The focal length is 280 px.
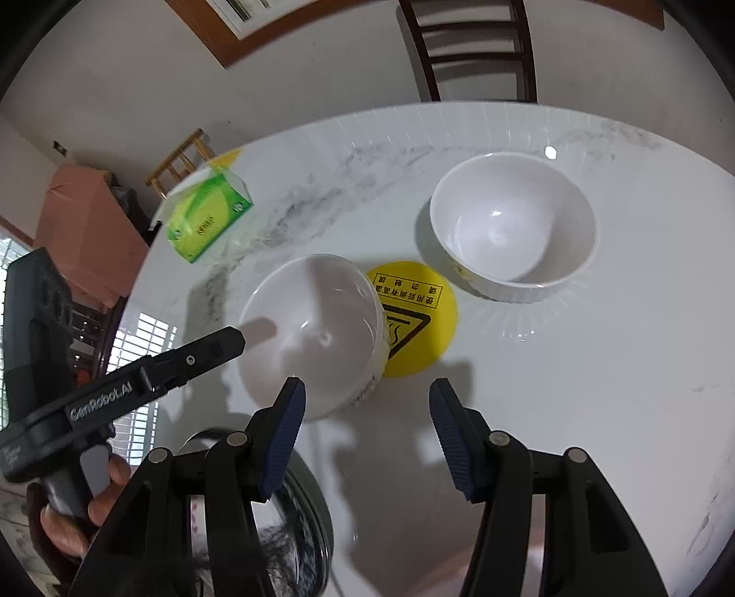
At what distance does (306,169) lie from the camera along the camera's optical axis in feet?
1.160

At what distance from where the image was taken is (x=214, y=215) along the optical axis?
342 millimetres

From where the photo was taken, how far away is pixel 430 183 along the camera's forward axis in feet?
0.868

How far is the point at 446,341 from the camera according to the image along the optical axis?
0.669ft

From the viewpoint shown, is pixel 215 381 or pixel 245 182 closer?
pixel 215 381

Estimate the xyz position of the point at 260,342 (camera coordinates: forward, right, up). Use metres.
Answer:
(0.211, -0.083, -0.024)

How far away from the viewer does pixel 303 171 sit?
0.354 meters

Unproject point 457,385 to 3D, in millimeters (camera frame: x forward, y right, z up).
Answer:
(189, 65, -52)

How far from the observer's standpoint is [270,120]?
3.109 ft

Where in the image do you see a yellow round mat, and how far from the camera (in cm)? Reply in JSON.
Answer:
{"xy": [418, 317], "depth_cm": 21.9}

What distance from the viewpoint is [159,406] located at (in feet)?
1.002

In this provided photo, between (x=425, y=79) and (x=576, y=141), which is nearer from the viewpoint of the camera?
(x=576, y=141)

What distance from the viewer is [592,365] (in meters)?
0.154

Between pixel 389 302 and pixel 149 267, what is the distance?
54.6 centimetres

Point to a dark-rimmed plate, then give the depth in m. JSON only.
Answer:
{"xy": [299, 505], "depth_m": 0.165}

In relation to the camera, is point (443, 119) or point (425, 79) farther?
point (425, 79)

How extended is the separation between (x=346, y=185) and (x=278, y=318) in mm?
182

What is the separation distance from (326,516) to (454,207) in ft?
0.856

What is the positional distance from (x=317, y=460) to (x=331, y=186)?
296 mm
